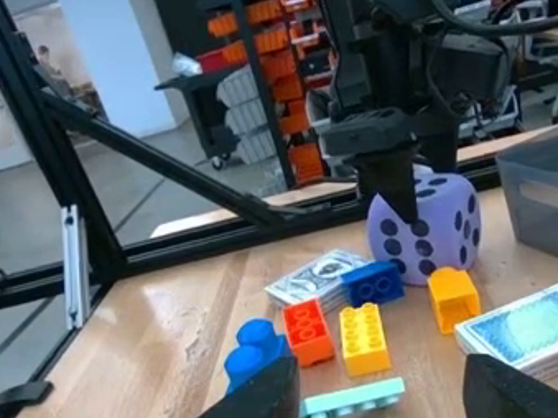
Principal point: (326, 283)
Estimate where the purple spotted die is relative to the camera in 3D, returning x, y, z in centimeters with axes x right, y down, z forward. Answer: [8.5, -3.2, 44.9]
